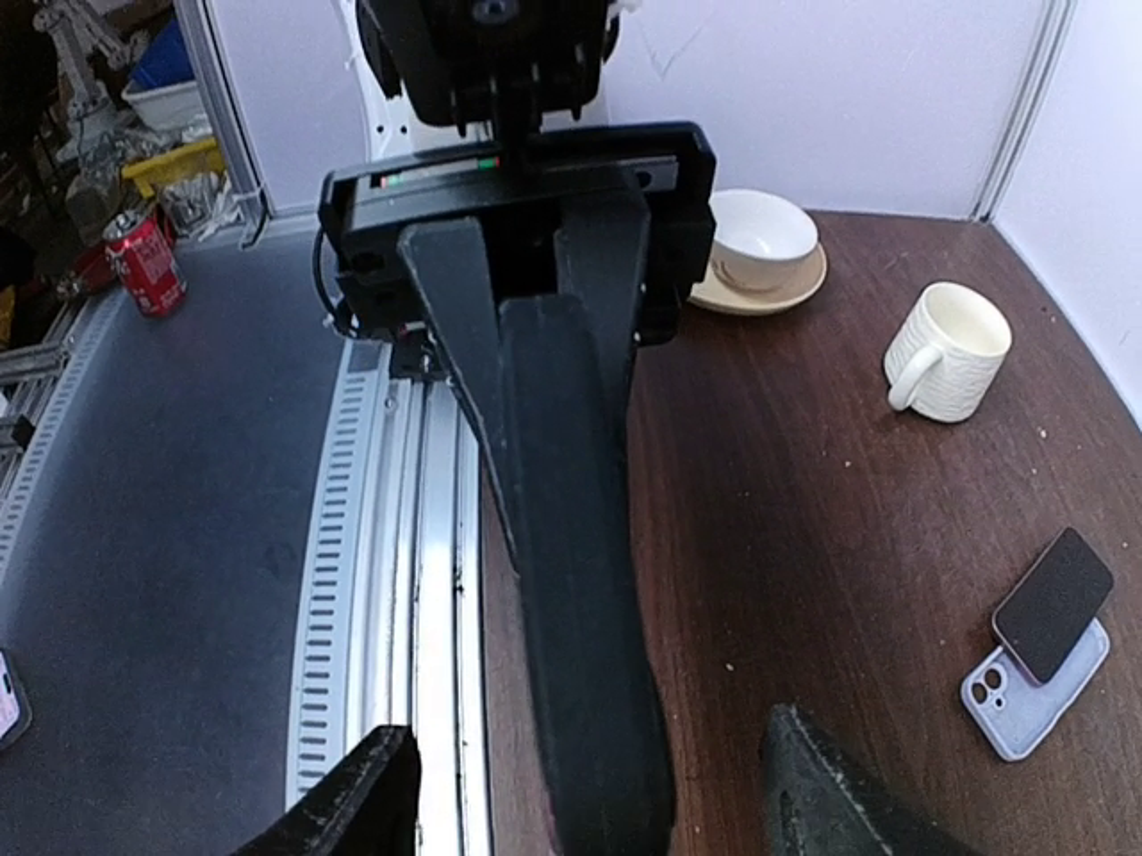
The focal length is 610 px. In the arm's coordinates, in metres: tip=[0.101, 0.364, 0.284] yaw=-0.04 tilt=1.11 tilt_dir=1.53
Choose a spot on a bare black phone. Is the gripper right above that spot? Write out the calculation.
Bare black phone: pixel (1041, 619)
Spot straight below the gripper: (585, 821)
Gap right in the picture ≈ 0.338 m
Gap up in the picture ≈ 0.091 m
Picture right, in the arm's axes = (cos(yaw), sin(yaw)) = (cos(-0.04), sin(-0.04)) = (0.999, -0.040)
Picture up, in the arm's axes = (-sin(yaw), cos(yaw)) = (0.040, 0.999)
Move = gap right · picture right + gap up · picture up = 0.338 · (0.999, -0.040) + 0.091 · (0.040, 0.999) = (0.341, 0.077) m
New position = tip + move = (0.101, 0.364) + (0.341, 0.077) = (0.442, 0.441) m
Distance to move = √(0.341² + 0.077²) = 0.350 m
Lined up (within 0.02 m)? 0.350 ≥ 0.02, so no
